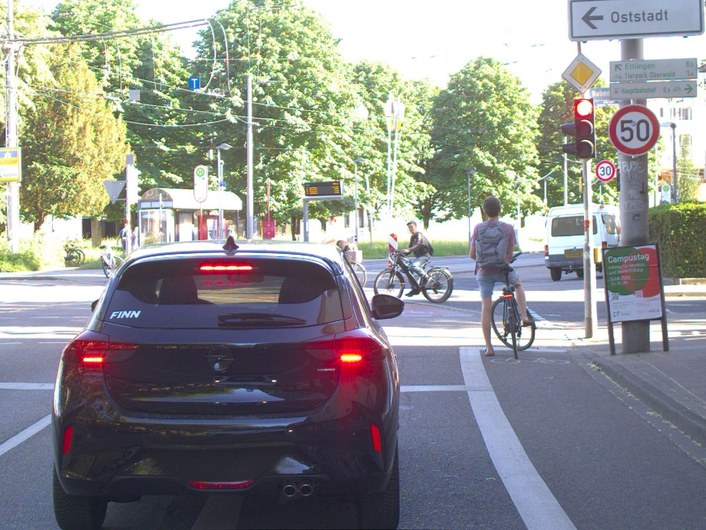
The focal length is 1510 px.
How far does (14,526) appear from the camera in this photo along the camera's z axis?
778 centimetres

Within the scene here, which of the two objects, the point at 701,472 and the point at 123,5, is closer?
the point at 701,472

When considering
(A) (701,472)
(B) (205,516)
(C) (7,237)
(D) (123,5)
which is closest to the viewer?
(B) (205,516)

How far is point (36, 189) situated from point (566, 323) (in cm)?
4413

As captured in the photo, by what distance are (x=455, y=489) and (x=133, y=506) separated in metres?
2.34

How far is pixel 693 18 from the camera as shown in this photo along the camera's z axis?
56.9 ft

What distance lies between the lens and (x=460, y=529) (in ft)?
25.5

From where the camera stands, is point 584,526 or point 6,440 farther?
point 6,440

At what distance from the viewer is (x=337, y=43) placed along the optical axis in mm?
76305

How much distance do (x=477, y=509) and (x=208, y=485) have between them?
207cm

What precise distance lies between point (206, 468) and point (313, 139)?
70095 millimetres

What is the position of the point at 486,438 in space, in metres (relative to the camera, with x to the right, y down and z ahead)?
(0.97, 1.25, 11.00)

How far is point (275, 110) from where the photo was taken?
75.6m

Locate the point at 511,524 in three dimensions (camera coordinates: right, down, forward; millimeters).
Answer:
(829, 1344, 7918)

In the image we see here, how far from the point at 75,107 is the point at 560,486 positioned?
186 ft

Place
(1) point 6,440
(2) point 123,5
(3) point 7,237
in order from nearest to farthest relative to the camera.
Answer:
1. (1) point 6,440
2. (3) point 7,237
3. (2) point 123,5

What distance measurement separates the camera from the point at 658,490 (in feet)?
29.4

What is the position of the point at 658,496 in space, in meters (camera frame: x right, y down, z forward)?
(1.75, 1.32, 8.72)

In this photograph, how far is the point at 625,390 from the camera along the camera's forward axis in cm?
1435

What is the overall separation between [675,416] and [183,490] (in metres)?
6.33

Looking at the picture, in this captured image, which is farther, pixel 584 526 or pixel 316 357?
pixel 584 526

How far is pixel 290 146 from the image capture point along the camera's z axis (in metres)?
77.9

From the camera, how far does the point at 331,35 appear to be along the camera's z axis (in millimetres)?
75657
